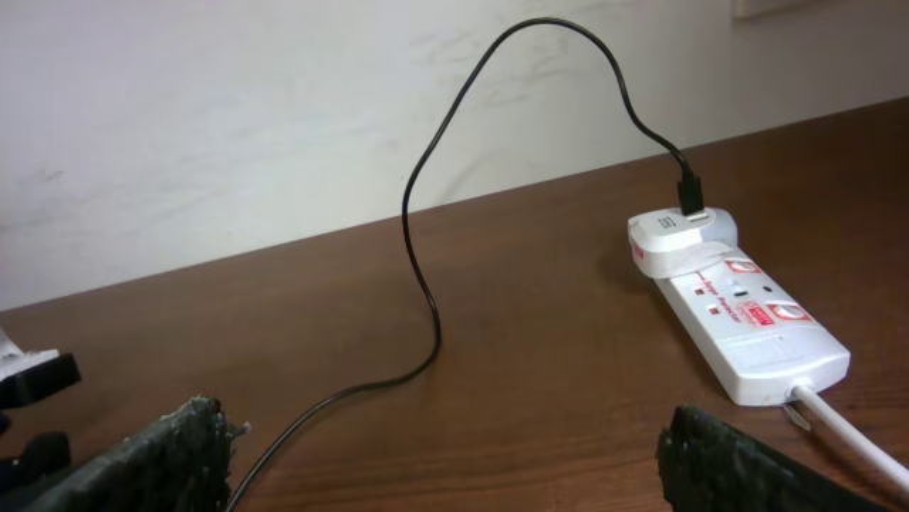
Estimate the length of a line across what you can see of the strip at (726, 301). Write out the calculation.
Physical size ≈ 15.1 cm
Opposite edges: (649, 212), (800, 386)
Apparent size = √((800 − 649)² + (386 − 212)²) = 230 px
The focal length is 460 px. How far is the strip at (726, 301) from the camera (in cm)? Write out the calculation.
Depth = focal length × physical size / apparent size = 460 × 15.1 / 230 = 30.2 cm
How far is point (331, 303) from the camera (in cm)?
48.4
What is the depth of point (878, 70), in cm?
54.6
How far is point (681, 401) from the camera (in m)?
0.28
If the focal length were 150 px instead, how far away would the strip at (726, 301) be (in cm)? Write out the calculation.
Depth = focal length × physical size / apparent size = 150 × 15.1 / 230 = 9.8 cm
